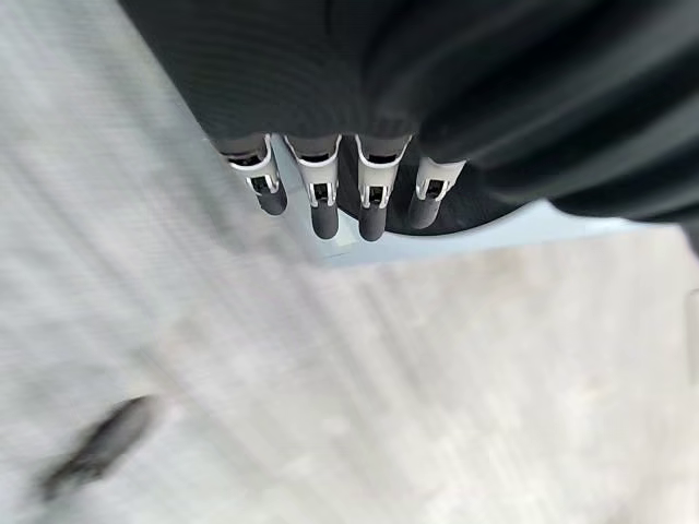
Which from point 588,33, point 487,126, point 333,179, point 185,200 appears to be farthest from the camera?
point 185,200

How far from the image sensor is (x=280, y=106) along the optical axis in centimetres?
7.3

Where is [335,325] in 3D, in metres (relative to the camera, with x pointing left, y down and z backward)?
(0.051, 0.101, -0.794)

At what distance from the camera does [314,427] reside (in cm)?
80.1

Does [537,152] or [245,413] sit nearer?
[537,152]

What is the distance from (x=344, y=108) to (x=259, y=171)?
74 millimetres

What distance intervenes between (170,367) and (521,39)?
2.312ft

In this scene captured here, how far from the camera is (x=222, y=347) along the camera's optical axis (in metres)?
0.672

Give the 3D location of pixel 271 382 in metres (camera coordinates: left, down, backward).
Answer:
(0.184, 0.214, -0.731)

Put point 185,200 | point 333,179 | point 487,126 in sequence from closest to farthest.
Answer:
1. point 487,126
2. point 333,179
3. point 185,200

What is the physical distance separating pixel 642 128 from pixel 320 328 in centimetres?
73.6

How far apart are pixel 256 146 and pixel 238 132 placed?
0.034 metres

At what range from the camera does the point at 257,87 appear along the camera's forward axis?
6.8 cm

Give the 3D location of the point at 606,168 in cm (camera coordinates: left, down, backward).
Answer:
(-4.4, -2.0, -6.0)

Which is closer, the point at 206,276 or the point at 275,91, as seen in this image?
the point at 275,91

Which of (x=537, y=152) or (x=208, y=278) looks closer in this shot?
(x=537, y=152)

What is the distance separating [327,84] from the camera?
0.066 meters

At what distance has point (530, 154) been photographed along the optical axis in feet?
0.228

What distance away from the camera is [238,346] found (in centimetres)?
68.7

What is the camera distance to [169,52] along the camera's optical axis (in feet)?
0.201

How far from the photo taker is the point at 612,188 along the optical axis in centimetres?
7.2

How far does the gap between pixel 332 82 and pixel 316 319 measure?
2.349ft
